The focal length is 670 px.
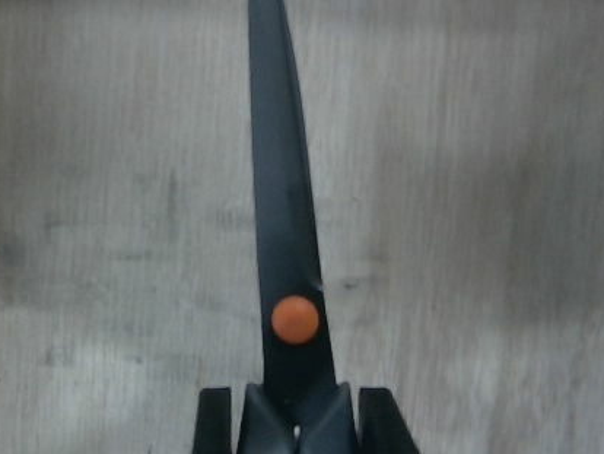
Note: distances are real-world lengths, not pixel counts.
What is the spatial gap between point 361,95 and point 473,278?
5.9 centimetres

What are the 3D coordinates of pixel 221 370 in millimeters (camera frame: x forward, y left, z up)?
(187, 22, -39)

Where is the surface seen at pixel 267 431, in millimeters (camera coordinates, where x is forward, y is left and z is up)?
(137, 7, -41)

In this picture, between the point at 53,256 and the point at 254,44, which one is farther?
the point at 53,256

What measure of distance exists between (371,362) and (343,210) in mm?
43

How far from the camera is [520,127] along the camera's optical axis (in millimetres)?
190

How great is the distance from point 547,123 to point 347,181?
0.189ft

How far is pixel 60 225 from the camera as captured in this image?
0.582 feet

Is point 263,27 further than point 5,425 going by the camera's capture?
No

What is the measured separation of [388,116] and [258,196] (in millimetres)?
58

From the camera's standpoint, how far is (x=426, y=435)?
7.71 inches

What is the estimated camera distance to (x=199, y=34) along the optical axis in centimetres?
17.6

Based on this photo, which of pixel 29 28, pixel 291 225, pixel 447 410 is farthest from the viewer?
pixel 447 410

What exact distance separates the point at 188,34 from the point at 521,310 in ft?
0.391

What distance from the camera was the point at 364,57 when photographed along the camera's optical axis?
18.2cm

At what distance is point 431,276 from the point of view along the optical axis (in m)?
0.191

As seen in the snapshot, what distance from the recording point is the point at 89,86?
17.4 centimetres

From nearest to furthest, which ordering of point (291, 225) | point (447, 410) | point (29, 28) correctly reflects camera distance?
point (291, 225)
point (29, 28)
point (447, 410)

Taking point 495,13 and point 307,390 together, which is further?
point 495,13

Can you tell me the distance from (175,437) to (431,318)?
78 millimetres

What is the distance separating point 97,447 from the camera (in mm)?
185

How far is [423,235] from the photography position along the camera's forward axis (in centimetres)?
19.0

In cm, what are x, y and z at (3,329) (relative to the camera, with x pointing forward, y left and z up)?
(17.9, 8.1, -2.8)
